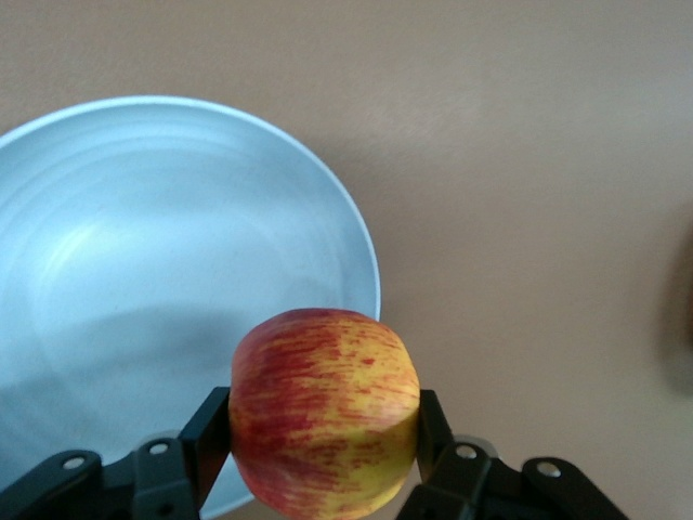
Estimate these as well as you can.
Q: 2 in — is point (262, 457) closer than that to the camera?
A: no
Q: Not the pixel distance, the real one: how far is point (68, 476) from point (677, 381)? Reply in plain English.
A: The actual distance between point (68, 476) and point (677, 381) is close to 23.3 in.
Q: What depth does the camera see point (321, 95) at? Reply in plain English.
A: The camera sees point (321, 95) at a depth of 8.8 in.
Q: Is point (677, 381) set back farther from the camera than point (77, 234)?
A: yes
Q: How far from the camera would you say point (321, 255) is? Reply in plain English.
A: Point (321, 255) appears at a camera distance of 9.0 in.
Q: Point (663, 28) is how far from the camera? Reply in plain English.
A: Along the camera's viewing axis, point (663, 28) is 13.6 in out.
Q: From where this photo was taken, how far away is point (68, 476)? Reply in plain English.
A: In camera coordinates, point (68, 476) has a depth of 3.9 in.
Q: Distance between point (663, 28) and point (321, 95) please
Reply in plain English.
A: Point (663, 28) and point (321, 95) are 12.5 in apart.
